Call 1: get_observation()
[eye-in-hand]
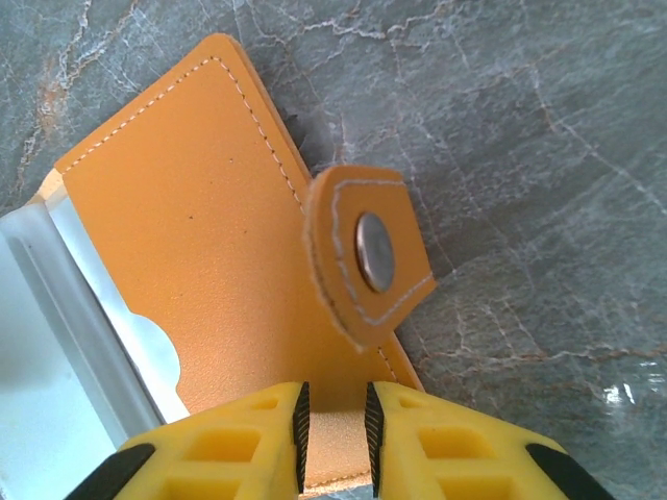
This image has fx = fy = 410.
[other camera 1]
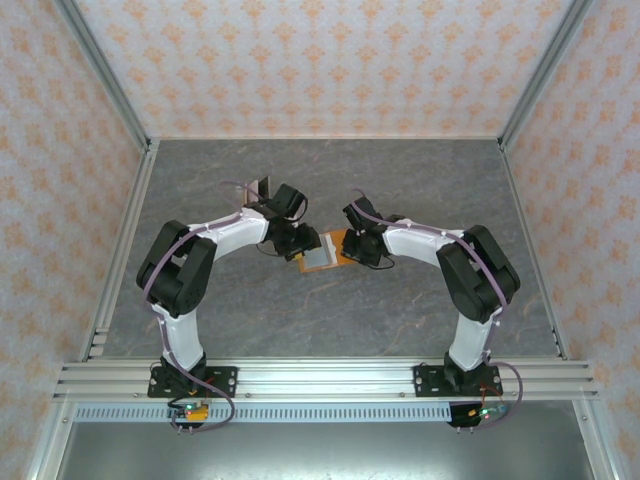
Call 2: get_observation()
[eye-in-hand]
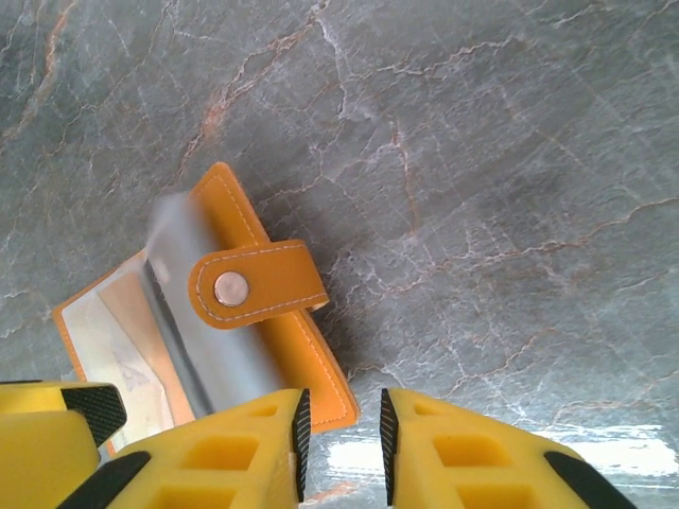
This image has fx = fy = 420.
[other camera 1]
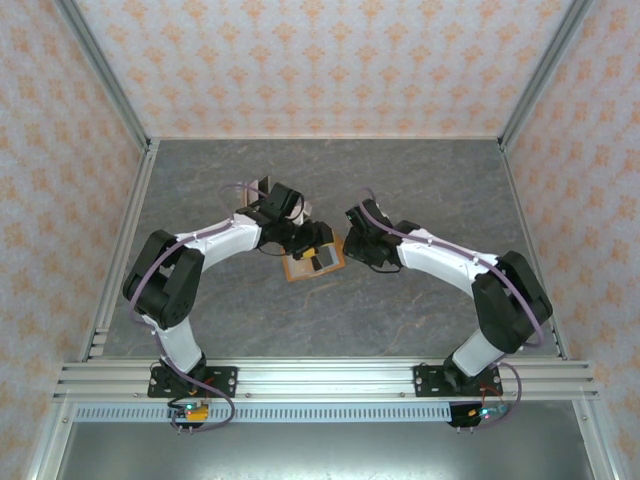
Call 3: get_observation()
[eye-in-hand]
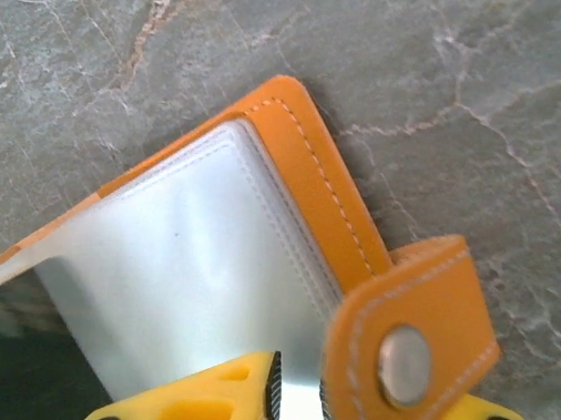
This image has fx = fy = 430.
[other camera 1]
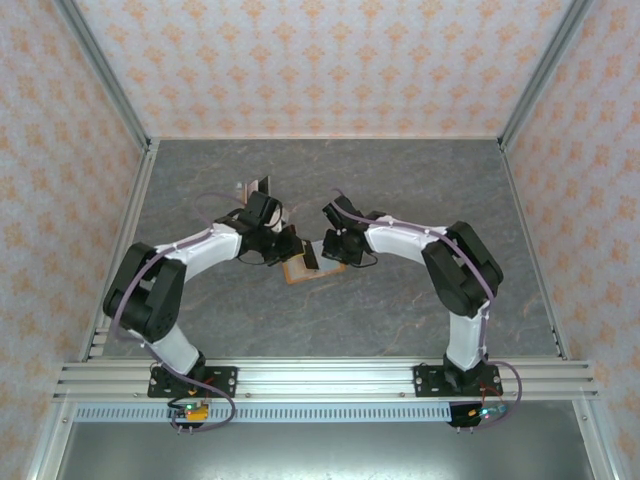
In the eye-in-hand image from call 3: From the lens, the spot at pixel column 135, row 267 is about ten centimetres away.
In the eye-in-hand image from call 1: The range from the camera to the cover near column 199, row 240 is nine centimetres.
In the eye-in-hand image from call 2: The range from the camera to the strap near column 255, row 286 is thirteen centimetres.
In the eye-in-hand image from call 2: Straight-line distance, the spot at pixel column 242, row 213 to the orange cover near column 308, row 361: six centimetres.
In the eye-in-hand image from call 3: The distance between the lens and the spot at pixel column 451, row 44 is seven centimetres.
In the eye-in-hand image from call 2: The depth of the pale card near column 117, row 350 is twenty centimetres.
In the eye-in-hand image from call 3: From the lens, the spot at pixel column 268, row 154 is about eight centimetres away.
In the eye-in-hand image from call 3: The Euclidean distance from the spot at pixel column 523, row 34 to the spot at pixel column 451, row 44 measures one centimetre.
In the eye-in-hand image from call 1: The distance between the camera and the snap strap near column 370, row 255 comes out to seven centimetres.
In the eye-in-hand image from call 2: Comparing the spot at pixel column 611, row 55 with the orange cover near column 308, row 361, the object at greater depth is the orange cover near column 308, row 361.
